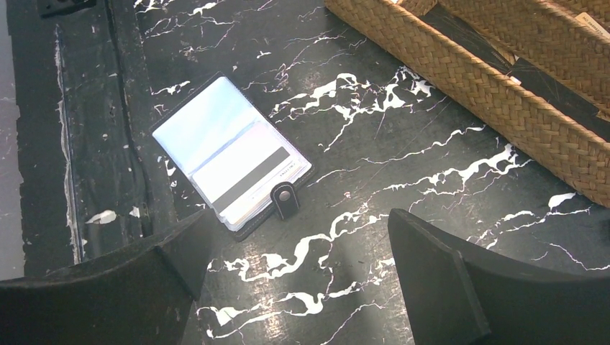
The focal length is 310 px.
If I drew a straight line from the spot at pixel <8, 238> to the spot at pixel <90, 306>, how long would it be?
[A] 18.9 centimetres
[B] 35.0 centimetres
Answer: B
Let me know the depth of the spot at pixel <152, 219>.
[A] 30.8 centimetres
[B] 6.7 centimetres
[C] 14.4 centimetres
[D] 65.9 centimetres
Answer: A
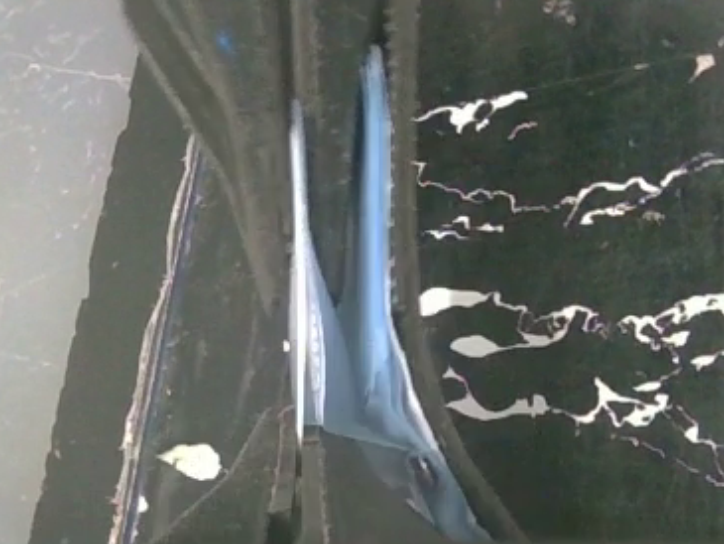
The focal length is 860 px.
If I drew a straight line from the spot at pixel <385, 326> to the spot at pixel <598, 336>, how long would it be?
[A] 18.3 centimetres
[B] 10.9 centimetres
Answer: B
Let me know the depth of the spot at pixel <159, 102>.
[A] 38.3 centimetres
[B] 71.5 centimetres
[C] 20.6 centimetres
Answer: A
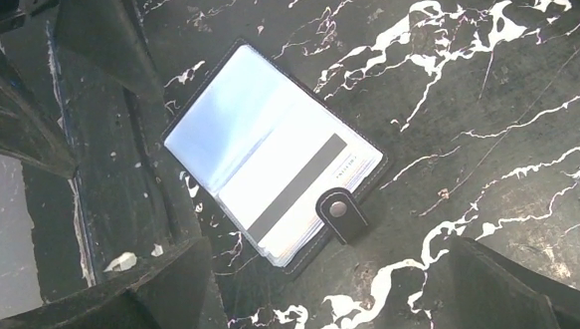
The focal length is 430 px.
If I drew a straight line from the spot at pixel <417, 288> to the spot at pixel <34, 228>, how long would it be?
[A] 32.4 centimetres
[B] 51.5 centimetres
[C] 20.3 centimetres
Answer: A
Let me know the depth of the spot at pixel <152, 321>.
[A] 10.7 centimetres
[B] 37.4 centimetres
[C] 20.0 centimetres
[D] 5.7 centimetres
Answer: A
